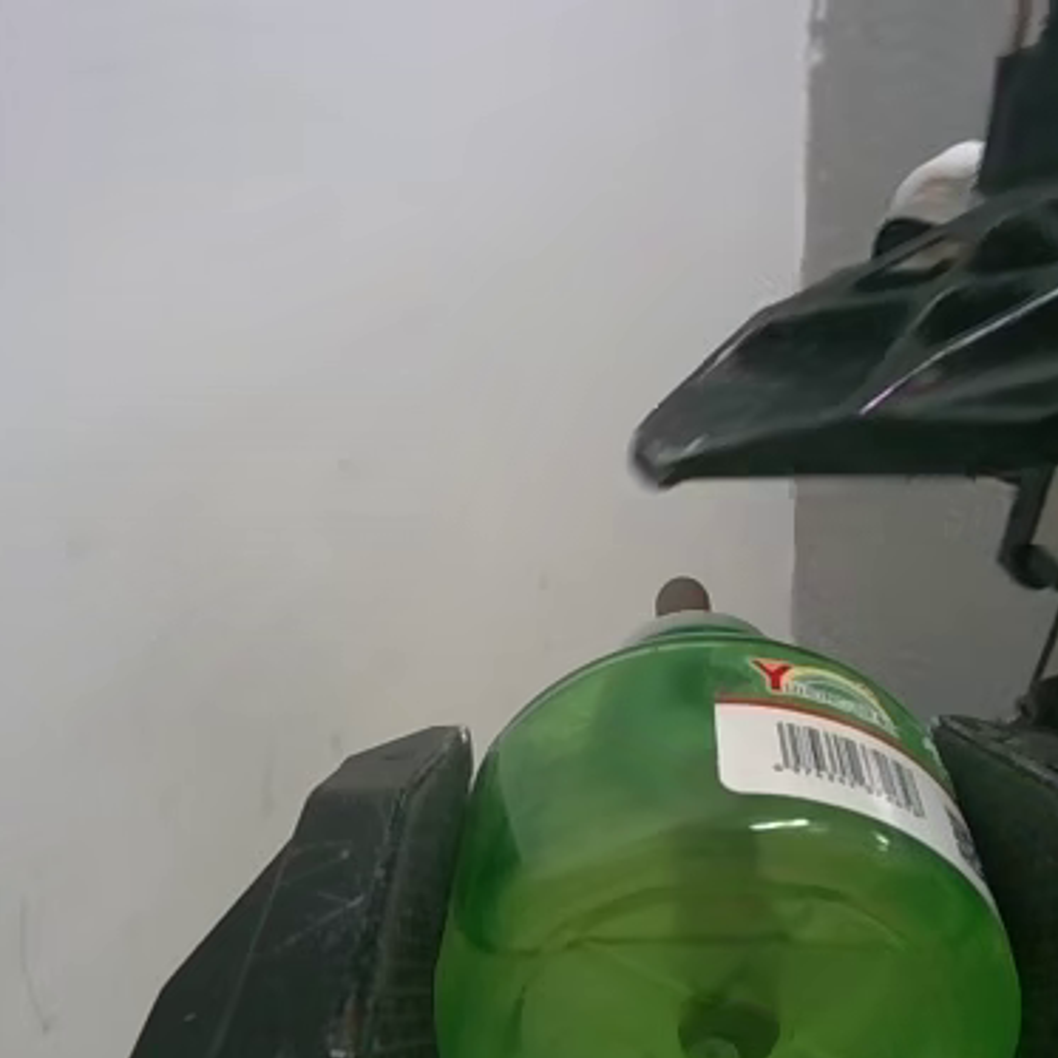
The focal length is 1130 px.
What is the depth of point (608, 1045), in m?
0.081
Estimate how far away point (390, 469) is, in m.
0.306
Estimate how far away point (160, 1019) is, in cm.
6.5
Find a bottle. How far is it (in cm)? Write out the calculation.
Pixel: (727, 926)
Edges: (449, 916), (999, 916)
Size in the image = 999 − 449 = 550 px
Physical size ≈ 3.9 cm
Distance = focal length × physical size / size in the image = 1130 × 3.9 / 550 = 8.0 cm
